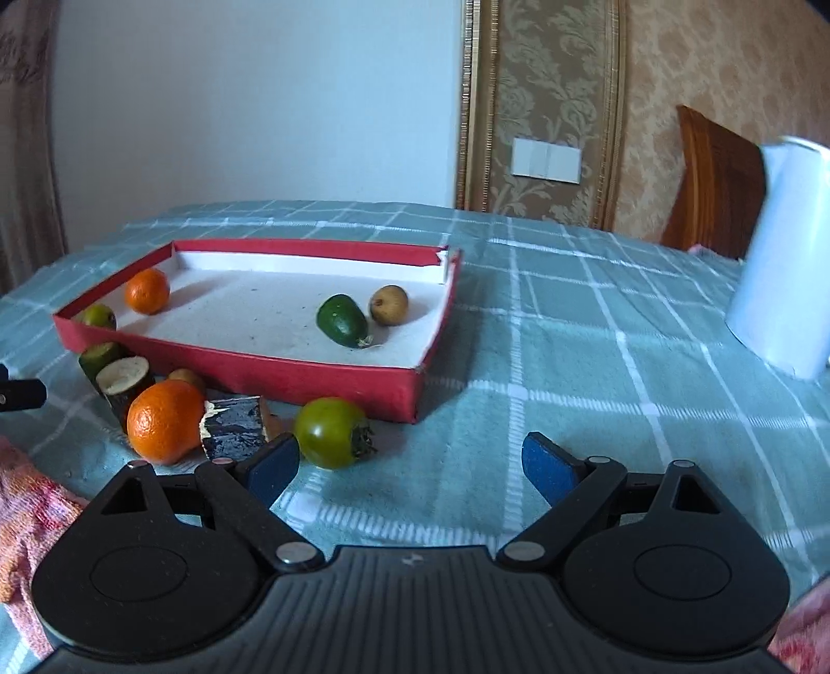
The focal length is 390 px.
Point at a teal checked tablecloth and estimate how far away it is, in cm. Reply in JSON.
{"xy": [570, 337], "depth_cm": 28.7}
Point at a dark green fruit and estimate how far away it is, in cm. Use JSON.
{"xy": [343, 320], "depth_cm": 24.9}
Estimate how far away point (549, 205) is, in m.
0.853
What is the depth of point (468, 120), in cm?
73.5
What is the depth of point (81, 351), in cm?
23.3
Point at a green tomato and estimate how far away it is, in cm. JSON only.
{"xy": [331, 433], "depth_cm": 16.1}
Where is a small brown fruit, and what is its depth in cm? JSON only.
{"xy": [388, 305], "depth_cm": 27.3}
